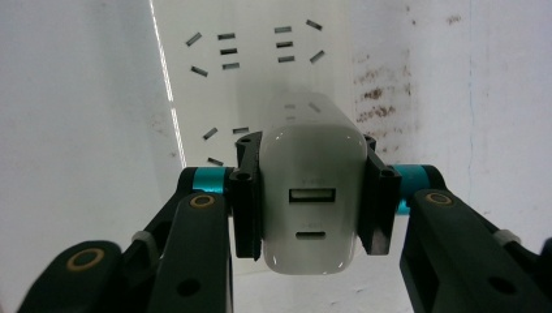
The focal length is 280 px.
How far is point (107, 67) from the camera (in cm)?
14.8
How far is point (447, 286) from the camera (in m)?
0.055
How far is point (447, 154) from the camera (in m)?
0.175
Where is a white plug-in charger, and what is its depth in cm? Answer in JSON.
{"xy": [313, 142], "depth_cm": 8.1}
